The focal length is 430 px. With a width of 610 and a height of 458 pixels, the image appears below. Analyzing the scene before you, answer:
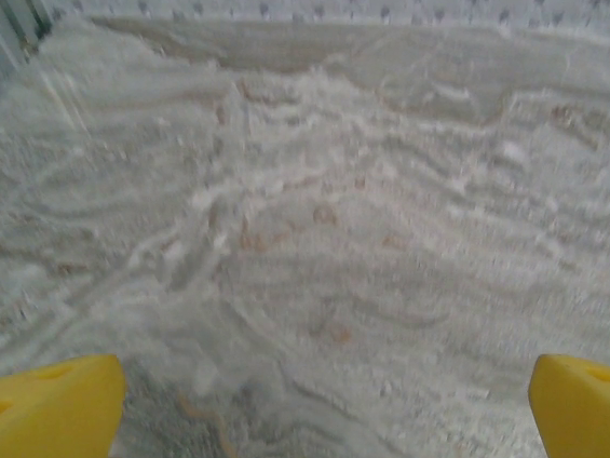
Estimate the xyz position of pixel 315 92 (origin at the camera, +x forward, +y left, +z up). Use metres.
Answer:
(0.320, -0.008, 0.104)

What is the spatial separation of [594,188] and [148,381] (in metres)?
0.282

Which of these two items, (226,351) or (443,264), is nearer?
(226,351)

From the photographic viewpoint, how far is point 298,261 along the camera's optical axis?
9.12 inches

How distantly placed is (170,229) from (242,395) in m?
0.104

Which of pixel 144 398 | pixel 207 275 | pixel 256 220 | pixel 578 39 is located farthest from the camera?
pixel 578 39

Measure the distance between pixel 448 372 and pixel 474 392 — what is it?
0.014 meters

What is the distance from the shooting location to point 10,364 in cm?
20.0

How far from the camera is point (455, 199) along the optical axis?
25.7 centimetres

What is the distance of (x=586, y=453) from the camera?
0.250 feet

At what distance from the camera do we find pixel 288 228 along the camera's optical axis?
245 millimetres

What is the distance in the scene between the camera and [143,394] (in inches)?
7.55

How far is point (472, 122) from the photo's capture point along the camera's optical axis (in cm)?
29.9

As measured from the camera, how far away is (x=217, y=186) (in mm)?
264

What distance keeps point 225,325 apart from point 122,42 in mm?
281

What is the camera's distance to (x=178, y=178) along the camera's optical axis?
26.8cm

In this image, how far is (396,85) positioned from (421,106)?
2.9 cm

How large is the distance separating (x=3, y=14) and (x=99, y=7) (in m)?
0.080

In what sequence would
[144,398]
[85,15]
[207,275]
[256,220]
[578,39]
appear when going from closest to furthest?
[144,398] < [207,275] < [256,220] < [578,39] < [85,15]

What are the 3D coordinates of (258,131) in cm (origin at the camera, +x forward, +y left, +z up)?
(29.4, 3.2, 6.8)

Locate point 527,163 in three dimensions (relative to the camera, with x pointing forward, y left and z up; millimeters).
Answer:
(275, -148, 44)

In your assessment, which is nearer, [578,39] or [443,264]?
[443,264]

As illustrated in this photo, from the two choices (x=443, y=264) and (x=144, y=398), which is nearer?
(x=144, y=398)
